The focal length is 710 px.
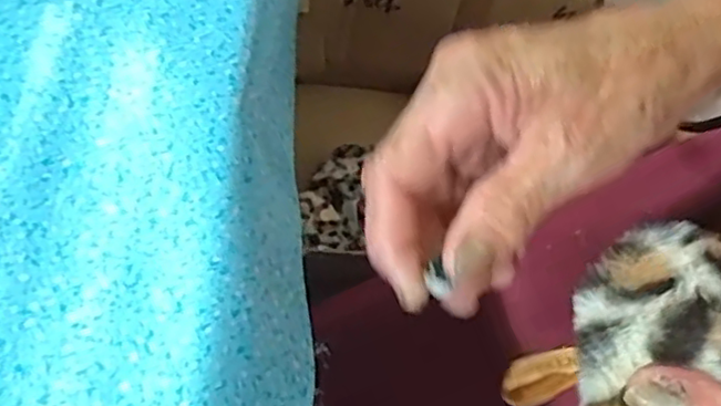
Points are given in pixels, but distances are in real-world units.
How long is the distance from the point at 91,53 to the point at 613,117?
0.170 meters

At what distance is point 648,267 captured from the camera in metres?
0.221

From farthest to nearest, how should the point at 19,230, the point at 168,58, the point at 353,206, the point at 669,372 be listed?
the point at 353,206 > the point at 168,58 > the point at 19,230 > the point at 669,372

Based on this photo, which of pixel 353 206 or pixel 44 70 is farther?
pixel 353 206

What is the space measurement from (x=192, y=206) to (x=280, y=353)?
5.0 centimetres

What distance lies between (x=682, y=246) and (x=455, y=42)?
100 millimetres

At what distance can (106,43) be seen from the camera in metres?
0.250

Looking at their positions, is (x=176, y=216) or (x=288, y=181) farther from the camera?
(x=288, y=181)

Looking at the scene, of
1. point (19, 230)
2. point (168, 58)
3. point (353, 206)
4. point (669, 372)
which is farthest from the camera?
point (353, 206)

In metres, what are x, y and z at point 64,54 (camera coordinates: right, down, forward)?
(-0.094, -0.048, 0.250)

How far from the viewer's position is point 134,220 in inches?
8.66

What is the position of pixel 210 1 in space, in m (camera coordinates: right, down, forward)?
(-0.050, -0.070, 0.258)

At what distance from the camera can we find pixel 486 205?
0.728 feet

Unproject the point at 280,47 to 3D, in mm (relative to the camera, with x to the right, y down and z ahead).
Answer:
(-28, -58, 269)

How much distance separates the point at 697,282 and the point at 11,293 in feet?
0.647

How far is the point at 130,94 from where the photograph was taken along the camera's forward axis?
9.49 inches

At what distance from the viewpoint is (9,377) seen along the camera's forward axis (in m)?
0.200

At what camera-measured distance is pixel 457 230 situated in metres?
0.225

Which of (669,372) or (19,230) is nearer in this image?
(669,372)

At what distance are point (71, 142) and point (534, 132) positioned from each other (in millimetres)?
142

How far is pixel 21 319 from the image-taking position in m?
0.208

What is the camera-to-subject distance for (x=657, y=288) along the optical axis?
0.214 m

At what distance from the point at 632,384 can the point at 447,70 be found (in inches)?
4.40
